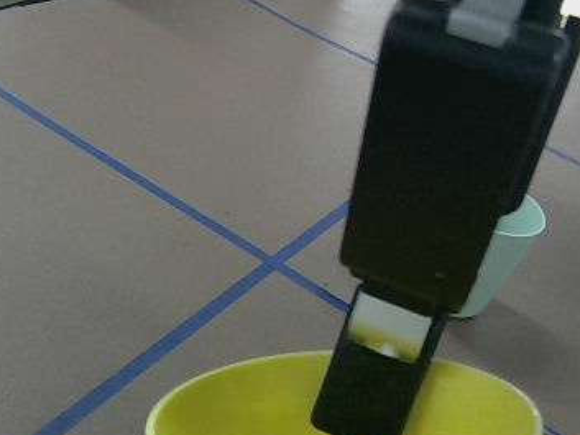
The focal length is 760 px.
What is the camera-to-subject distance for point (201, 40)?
80.9cm

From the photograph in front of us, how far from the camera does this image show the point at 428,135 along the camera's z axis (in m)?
0.122

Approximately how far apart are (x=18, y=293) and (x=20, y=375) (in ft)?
0.209

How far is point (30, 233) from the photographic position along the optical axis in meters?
0.493

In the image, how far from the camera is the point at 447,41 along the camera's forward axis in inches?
4.57

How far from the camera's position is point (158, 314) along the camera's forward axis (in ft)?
1.523

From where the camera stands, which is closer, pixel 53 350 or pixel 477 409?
pixel 477 409

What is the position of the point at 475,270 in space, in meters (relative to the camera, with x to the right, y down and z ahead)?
(0.033, 0.009, 0.133)

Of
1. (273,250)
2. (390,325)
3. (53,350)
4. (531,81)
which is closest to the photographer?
(531,81)

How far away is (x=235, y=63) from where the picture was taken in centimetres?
78.2

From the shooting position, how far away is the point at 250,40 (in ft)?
2.764

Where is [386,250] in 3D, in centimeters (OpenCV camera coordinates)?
(1.7, 0.6, 13.6)

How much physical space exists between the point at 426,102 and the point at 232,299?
0.383 m

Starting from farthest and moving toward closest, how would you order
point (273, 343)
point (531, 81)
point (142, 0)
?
1. point (142, 0)
2. point (273, 343)
3. point (531, 81)

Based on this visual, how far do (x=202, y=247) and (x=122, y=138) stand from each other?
141 millimetres

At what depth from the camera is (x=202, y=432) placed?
7.06 inches

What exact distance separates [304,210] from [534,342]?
19.6 centimetres

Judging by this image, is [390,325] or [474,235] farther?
[390,325]

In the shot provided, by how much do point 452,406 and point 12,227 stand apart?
0.384 metres

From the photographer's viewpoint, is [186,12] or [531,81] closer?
[531,81]

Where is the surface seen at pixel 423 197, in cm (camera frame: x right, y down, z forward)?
(2.2, -0.3, 12.8)

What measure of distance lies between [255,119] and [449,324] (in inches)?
10.94

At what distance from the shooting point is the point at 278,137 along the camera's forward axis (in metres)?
0.682
